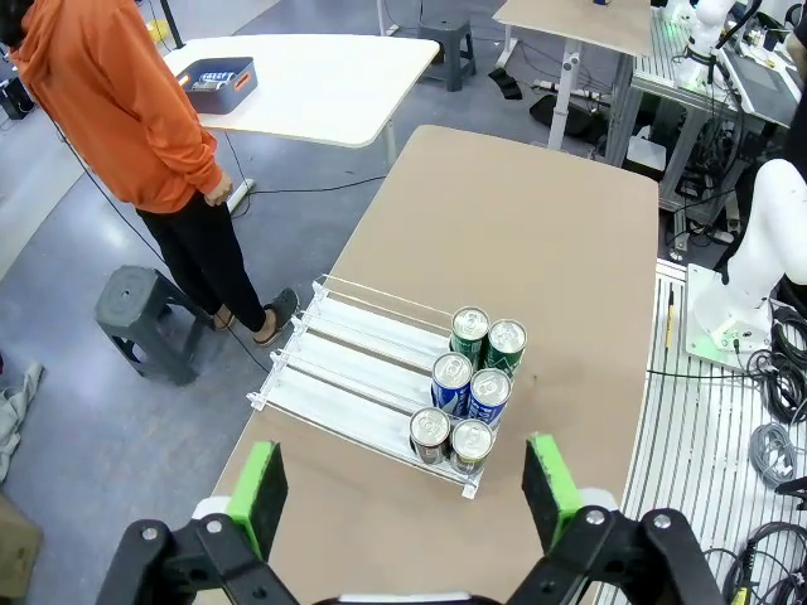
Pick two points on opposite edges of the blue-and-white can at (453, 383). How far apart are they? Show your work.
Actual span ≈ 4.6 cm
Opposite edges: (433, 381), (469, 386)
Apparent span = sqrt((469 - 433)^2 + (386 - 381)^2) = 36 px
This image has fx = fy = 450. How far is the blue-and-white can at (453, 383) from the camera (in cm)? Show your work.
Depth = focal length * actual span / apparent span = 450 * 4.6 / 36 = 57.5 cm
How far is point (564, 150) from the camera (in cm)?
233.4
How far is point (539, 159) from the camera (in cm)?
97.7
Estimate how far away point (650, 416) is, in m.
0.779
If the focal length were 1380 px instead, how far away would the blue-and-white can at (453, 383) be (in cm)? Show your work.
Depth = focal length * actual span / apparent span = 1380 * 4.6 / 36 = 176.3 cm
